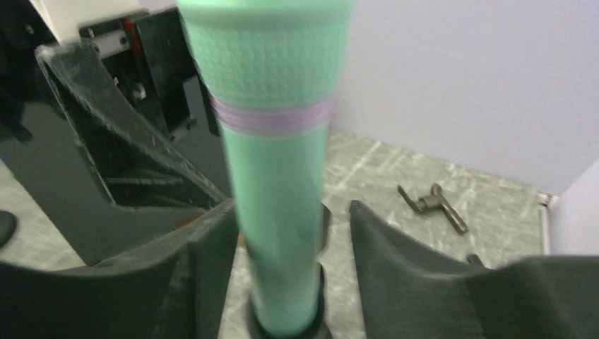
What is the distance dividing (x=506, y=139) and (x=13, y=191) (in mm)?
985

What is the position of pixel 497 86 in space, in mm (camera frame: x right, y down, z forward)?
(323, -137, 510)

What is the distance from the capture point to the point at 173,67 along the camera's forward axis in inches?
8.37

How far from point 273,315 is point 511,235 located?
0.555 metres

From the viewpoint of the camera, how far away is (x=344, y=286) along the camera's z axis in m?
0.489

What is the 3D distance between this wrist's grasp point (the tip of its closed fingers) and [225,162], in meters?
0.418

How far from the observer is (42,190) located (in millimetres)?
424

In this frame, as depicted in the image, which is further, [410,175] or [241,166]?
[410,175]

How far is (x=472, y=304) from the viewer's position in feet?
0.147

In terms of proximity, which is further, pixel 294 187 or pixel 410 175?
pixel 410 175

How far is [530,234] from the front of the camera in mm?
540

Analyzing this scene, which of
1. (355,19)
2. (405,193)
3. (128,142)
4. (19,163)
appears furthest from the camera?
(405,193)

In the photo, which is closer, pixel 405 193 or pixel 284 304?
pixel 284 304

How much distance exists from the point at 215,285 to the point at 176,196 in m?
0.098

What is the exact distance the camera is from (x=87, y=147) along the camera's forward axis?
6.64 inches

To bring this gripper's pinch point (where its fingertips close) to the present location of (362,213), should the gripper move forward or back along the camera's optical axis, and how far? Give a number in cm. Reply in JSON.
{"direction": "back", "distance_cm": 2.9}

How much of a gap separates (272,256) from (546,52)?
53.4 cm

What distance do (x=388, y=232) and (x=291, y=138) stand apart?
4.6 centimetres

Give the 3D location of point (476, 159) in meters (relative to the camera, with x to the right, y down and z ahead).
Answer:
(0.351, -0.018, 0.625)

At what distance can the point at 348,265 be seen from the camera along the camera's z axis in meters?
0.512

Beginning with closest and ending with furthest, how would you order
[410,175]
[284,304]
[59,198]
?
1. [284,304]
2. [59,198]
3. [410,175]

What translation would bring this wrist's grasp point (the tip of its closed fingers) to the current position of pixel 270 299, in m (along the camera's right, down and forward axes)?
(-0.010, 0.039, -0.015)

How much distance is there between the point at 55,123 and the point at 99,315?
471mm

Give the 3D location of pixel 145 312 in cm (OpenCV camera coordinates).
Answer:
(-3.3, 3.0, 6.4)

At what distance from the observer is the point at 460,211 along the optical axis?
0.574 m

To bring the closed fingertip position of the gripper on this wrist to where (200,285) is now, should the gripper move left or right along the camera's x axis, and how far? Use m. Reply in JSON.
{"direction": "left", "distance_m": 0.027}

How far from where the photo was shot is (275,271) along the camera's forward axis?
123 mm
